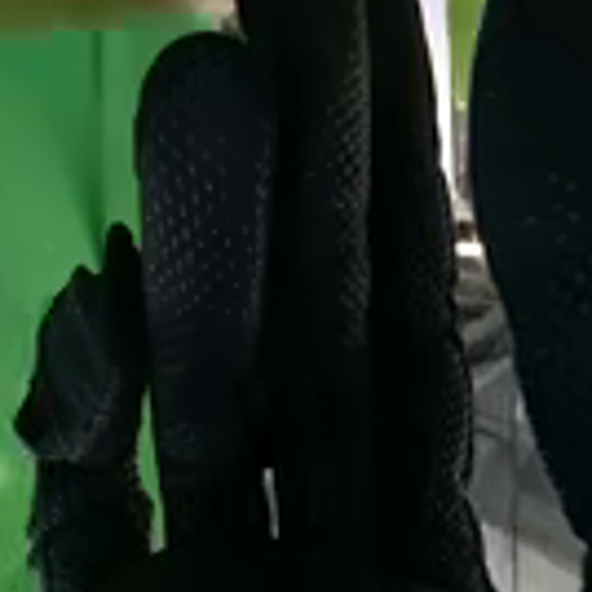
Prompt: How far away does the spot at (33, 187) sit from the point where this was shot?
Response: 1103 mm

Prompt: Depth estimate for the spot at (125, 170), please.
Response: 1256 mm

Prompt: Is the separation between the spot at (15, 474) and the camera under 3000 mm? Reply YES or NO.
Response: YES

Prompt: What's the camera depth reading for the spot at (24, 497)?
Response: 1100 mm

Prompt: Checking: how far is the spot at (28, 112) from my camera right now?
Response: 1092 mm

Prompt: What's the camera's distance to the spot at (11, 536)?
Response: 1083 mm

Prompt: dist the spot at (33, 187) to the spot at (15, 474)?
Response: 368 mm

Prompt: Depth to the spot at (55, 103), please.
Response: 1135 mm

